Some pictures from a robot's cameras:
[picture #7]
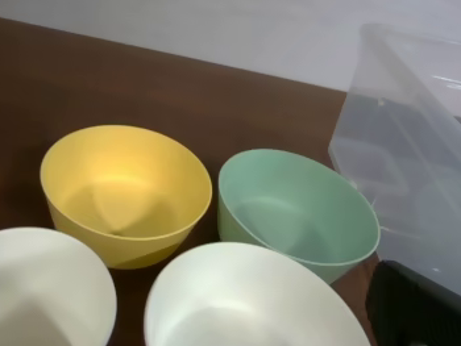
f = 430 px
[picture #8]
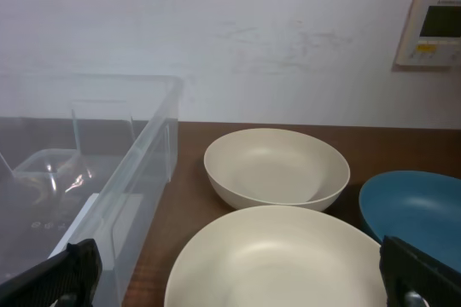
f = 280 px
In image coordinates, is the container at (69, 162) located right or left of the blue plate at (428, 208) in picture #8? left
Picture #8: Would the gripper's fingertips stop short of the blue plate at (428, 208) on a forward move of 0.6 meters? No
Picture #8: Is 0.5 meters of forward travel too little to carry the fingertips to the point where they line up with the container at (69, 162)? No
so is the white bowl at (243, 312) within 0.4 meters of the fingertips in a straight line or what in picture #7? Yes
